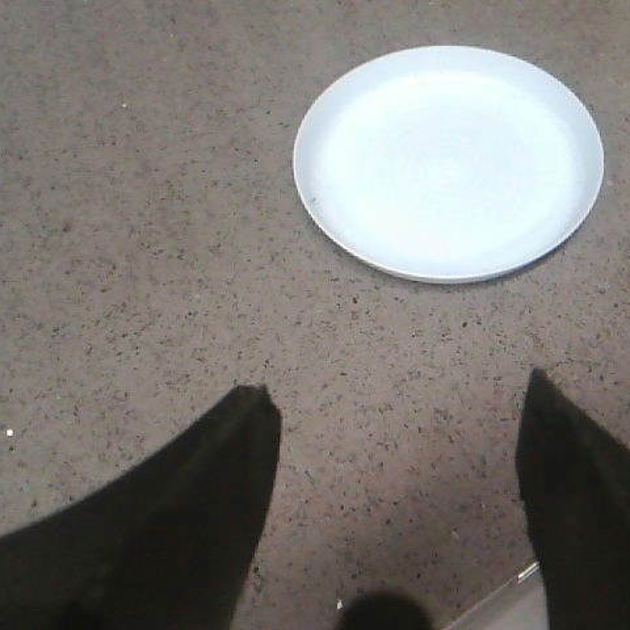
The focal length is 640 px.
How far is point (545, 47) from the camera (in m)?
0.456
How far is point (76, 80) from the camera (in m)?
0.453
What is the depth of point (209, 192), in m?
0.396
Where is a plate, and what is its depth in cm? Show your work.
Position in the image: (448, 163)
Opposite edges: (293, 164), (603, 164)
Size in pixels = 603 - 293 = 310 px
True size ~ 18.2 cm
Depth = focal length * true size / size in pixels = 640 * 18.2 / 310 = 37.6 cm
